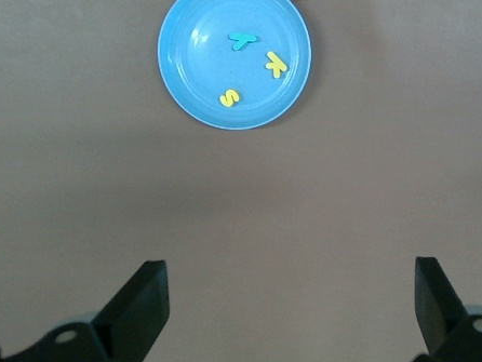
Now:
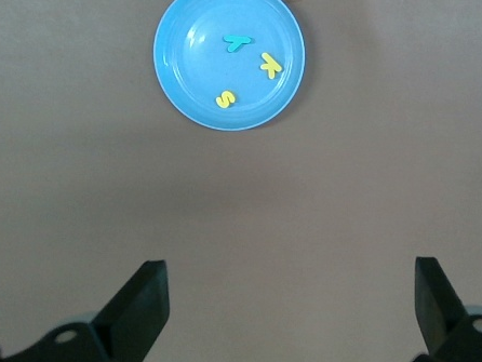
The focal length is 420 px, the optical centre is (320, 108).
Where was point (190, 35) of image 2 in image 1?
[195, 32]
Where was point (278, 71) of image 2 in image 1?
[283, 71]
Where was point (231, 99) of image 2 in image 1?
[236, 98]
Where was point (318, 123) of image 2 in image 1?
[322, 124]
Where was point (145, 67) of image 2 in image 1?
[148, 64]
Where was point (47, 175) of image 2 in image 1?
[45, 172]
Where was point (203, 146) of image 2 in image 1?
[206, 145]
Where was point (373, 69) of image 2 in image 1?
[379, 70]
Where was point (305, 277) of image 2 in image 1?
[306, 279]
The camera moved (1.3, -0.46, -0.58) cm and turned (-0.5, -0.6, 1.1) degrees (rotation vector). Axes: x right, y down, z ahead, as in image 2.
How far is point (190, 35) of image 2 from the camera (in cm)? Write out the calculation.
Same point in image 1: (195, 32)
Lens distortion: small
Corrected for the turn = (195, 32) rotated by (0.5, 0.6, -1.1) degrees = (198, 31)
Disparity in x = 198 − 190 = 8 px, too small to triangulate
Estimated depth ≈ 55.9 cm
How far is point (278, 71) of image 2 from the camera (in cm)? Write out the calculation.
Same point in image 1: (283, 71)
Lens distortion: small
Corrected for the turn = (283, 71) rotated by (0.5, 0.6, -1.1) degrees = (287, 68)
Disparity in x = 287 − 278 = 9 px, too small to triangulate
Estimated depth ≈ 56.6 cm
